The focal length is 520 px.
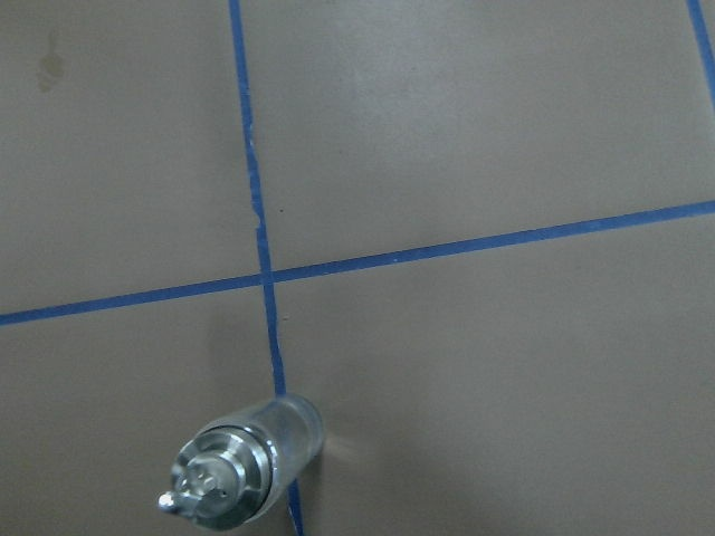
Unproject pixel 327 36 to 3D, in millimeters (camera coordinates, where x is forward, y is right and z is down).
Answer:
(474, -28, -211)

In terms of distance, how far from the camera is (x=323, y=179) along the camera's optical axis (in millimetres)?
459

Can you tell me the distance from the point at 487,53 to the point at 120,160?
0.349 meters

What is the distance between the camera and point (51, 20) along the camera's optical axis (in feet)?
1.651

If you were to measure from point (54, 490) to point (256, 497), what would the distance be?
285 millimetres

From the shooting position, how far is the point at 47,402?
1.508ft

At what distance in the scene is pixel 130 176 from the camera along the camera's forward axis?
0.477 meters

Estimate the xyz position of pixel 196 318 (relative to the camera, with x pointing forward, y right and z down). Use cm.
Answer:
(45.6, -14.4, 4.6)

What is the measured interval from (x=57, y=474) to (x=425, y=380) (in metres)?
0.332

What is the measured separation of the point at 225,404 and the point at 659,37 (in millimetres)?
492

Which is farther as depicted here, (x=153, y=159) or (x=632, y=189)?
(x=153, y=159)

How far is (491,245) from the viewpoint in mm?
439

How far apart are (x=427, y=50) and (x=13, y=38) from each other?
15.91 inches

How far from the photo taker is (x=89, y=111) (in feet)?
1.603

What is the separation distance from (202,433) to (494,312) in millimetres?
252

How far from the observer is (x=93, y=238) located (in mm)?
473

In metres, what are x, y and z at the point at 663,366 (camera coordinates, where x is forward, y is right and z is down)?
(0.415, 0.245, 0.081)

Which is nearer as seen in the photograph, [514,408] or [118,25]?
[514,408]

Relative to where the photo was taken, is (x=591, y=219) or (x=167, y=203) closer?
(x=591, y=219)

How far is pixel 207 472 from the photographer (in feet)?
0.874

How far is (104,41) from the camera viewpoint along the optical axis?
0.495 m
